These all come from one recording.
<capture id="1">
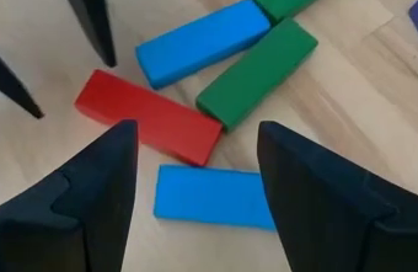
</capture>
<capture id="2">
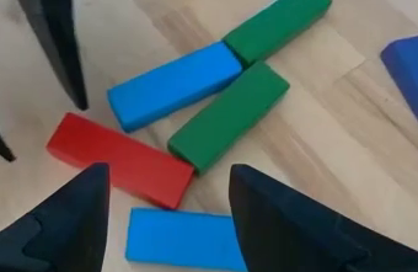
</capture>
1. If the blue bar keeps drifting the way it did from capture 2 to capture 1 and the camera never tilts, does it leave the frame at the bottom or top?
top
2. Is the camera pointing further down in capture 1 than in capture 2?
yes
